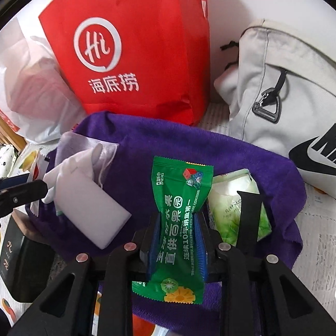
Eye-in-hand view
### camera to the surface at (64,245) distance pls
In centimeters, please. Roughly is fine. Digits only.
14

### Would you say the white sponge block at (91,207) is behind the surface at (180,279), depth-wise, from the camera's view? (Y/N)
Y

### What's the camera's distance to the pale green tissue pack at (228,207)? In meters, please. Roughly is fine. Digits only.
0.14

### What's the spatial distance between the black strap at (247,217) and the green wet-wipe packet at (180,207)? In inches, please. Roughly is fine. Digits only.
3

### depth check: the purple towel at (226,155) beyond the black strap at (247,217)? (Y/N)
Y

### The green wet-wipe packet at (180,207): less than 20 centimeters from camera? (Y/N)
Y

